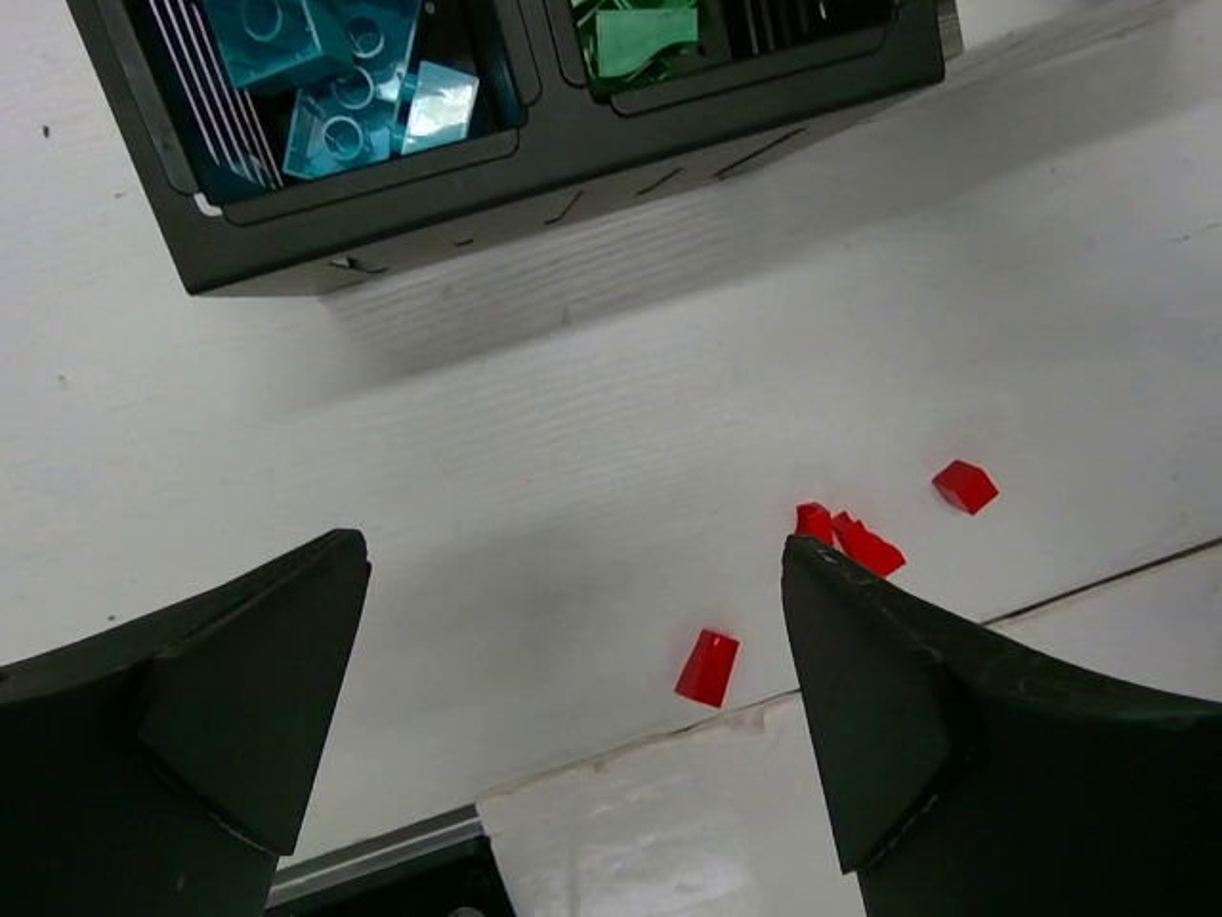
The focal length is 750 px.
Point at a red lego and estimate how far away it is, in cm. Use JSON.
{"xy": [961, 482], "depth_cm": 33.6}
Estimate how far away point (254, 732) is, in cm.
10.4
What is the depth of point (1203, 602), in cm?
38.1
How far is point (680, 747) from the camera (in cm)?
35.8
